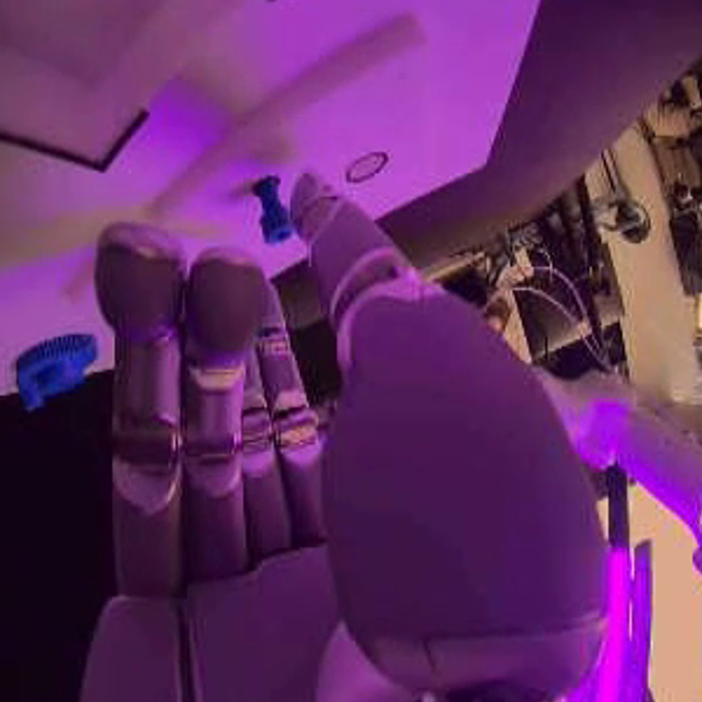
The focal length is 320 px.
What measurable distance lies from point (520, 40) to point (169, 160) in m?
0.14

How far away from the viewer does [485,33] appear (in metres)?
0.09

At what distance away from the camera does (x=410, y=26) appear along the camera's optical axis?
79mm

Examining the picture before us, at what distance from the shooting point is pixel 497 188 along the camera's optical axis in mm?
303

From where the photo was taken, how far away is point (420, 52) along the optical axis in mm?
91

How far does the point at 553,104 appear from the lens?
15.9 centimetres

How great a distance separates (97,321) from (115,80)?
0.17 meters

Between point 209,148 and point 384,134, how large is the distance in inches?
3.11

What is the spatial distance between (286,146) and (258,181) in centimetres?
1.9

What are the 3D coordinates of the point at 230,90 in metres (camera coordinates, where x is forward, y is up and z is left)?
(0.076, 0.061, 0.035)

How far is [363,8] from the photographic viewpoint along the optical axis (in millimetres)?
68

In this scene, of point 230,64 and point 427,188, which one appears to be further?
point 427,188

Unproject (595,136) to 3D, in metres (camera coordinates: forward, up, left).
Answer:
(0.233, 0.173, -0.245)

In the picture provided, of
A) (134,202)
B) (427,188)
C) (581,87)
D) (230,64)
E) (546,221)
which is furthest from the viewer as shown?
(546,221)

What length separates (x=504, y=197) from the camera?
34.8cm

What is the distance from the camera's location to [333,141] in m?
0.12

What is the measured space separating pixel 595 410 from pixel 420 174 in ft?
1.45

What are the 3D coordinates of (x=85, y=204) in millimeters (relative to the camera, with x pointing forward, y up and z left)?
(80, 40, 90)

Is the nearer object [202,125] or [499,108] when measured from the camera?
[202,125]

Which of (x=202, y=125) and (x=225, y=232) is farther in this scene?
(x=225, y=232)

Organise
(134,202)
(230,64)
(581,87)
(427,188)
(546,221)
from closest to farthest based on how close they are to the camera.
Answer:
(230,64) < (134,202) < (581,87) < (427,188) < (546,221)

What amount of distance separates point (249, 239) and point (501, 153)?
19.7 centimetres

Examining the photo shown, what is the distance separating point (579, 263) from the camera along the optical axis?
0.52 m
